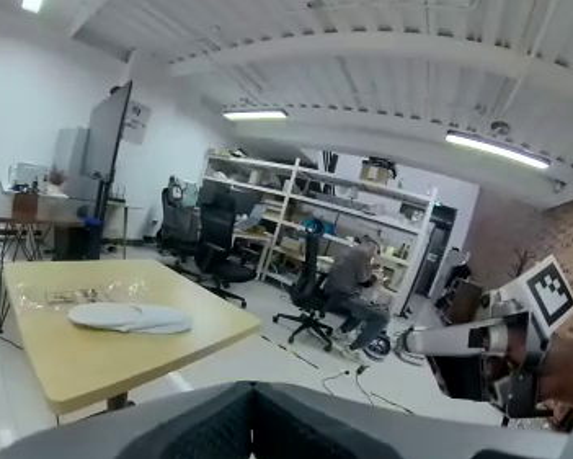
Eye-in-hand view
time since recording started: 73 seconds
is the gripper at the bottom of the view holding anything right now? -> no, it doesn't look like the gripper at the bottom is holding or touching anything.
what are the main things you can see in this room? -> there's a light wood table with something flat and white on it, some black office chairs, a person sitting down, a big screen, and white shelves full of stuff.
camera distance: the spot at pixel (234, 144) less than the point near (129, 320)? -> No
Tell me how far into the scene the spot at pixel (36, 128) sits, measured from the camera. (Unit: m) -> It's 2.05 m away.
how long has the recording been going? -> it's been going for 73 seconds.
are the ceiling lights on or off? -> the ceiling lights are on.
